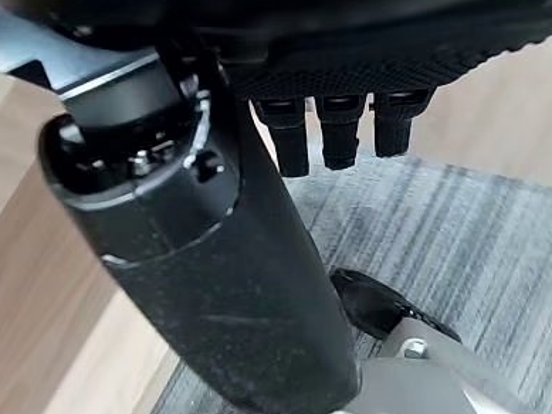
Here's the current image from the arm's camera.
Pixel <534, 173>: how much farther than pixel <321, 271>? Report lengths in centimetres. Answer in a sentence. The depth gap between pixel <321, 271> and the farther pixel <534, 173> is 41.3 cm.
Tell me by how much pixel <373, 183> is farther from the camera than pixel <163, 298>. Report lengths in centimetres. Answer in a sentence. The difference in camera distance, pixel <373, 183> minus pixel <163, 298>, is 55.0 cm.
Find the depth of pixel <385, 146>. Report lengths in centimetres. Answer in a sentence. In camera coordinates, pixel <385, 146> has a depth of 13.6 cm.
